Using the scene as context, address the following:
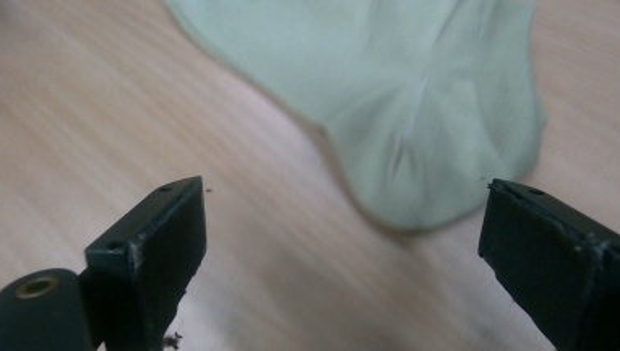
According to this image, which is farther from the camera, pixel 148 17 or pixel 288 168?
pixel 148 17

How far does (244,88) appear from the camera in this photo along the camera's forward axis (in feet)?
0.511

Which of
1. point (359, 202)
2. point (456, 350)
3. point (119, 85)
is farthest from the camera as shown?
point (119, 85)

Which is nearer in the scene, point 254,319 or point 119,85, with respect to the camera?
point 254,319

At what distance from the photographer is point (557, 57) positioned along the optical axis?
0.151m

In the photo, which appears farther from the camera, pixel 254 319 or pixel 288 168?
pixel 288 168

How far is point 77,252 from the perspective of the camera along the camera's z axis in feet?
0.433

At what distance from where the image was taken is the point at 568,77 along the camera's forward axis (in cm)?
14.7

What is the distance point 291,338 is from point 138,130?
0.347 feet

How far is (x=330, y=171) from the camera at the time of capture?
0.138m

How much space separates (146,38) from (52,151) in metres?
0.068

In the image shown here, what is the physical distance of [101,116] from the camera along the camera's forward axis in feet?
0.511

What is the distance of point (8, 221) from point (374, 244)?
0.469ft

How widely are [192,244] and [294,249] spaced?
0.047 meters

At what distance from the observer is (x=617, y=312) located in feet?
0.201

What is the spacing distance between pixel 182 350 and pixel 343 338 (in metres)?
0.054

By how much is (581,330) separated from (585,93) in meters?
0.119

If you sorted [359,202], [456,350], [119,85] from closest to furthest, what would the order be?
[456,350] → [359,202] → [119,85]

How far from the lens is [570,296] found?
2.58 inches

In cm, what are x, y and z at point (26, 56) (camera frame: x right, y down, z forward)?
(-14.0, -5.9, 17.3)

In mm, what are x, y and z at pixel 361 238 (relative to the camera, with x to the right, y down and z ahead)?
(18, 23, 128)

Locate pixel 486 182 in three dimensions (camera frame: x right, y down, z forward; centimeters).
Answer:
(6.6, 0.3, 13.2)

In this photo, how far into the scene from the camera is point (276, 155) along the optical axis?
0.142m
